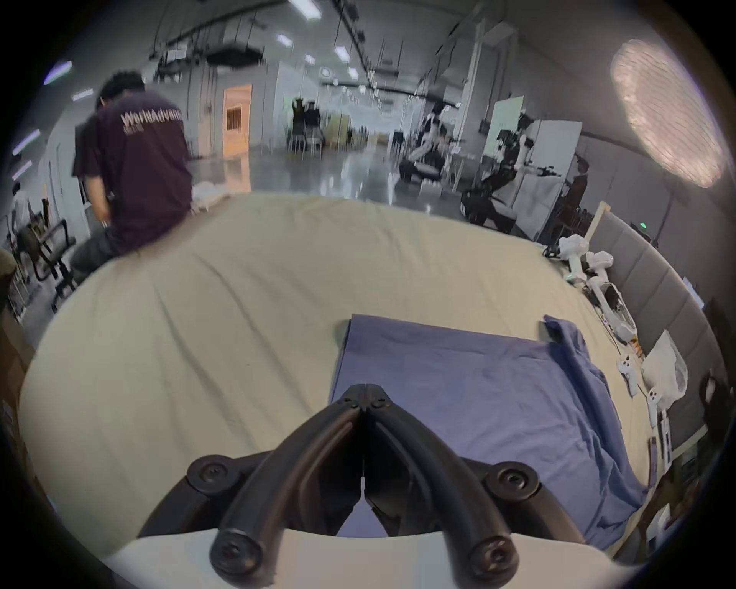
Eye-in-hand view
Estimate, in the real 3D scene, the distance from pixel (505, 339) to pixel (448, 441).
0.221 meters

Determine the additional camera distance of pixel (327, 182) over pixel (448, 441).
2.629 meters

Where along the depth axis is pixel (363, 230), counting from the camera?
0.551 meters

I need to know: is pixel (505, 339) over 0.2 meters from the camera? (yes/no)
yes

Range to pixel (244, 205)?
0.600 meters

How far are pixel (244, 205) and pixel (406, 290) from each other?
0.591 meters

